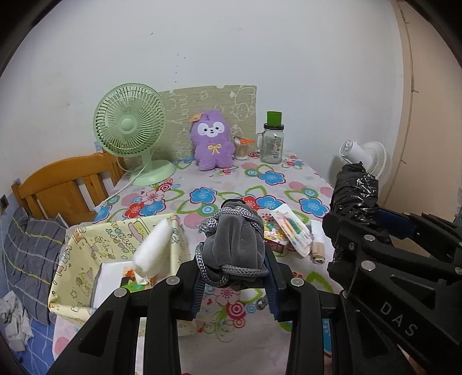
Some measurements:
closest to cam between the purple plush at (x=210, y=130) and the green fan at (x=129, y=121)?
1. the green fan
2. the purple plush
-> 1
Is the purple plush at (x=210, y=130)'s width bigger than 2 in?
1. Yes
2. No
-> 1
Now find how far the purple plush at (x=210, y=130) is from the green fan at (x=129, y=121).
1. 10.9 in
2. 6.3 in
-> 1
